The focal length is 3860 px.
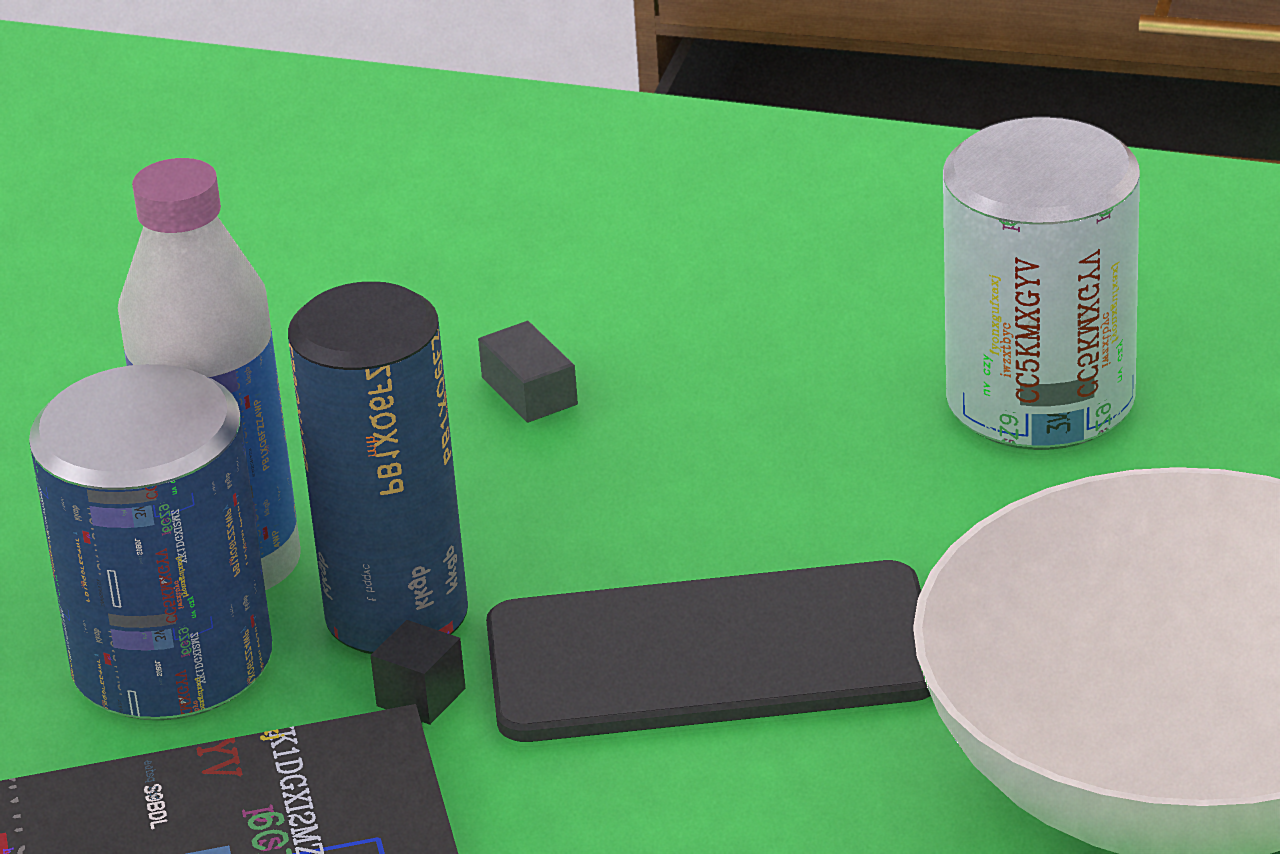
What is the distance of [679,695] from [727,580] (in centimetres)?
6.9

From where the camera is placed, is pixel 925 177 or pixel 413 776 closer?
pixel 413 776

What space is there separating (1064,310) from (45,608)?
399 mm

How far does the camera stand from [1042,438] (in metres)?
1.485

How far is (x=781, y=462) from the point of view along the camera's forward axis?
149.6 centimetres

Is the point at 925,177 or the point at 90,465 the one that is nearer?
the point at 90,465

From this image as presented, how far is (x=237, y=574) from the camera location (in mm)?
1367

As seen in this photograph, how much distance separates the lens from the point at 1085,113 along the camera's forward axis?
8.089 feet

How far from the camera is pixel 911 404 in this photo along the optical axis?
5.000ft

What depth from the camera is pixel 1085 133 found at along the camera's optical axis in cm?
147.3

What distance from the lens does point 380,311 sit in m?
1.354

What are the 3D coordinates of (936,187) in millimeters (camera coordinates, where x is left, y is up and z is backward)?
(-127, 103, -1657)

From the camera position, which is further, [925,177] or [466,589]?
[925,177]

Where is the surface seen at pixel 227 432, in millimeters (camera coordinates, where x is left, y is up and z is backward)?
(144, -2, -1344)

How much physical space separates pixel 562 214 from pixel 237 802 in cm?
40.7

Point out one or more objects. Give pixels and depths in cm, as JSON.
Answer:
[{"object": "block", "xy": [418, 670], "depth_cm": 136.5}, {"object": "phone", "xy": [705, 651], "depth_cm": 138.8}]

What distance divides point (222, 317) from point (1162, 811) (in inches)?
15.21

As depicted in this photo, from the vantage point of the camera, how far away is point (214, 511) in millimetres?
1345
